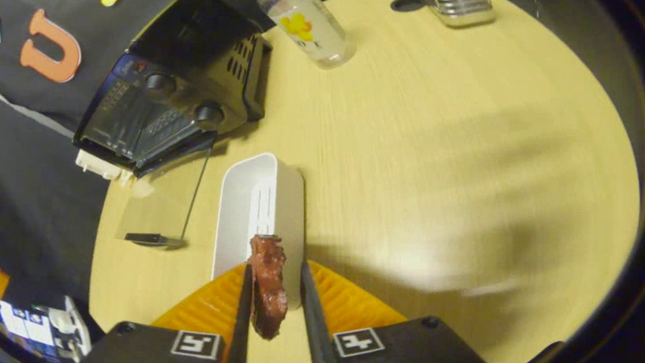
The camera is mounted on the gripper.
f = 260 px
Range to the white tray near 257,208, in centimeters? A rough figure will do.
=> 23cm.
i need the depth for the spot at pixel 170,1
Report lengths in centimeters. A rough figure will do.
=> 38cm.
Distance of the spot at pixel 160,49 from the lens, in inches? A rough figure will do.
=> 7in.
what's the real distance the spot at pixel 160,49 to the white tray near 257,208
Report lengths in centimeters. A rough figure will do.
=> 21cm.
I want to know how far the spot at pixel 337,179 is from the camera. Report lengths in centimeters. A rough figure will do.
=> 21cm.
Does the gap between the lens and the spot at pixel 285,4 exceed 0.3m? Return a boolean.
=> False
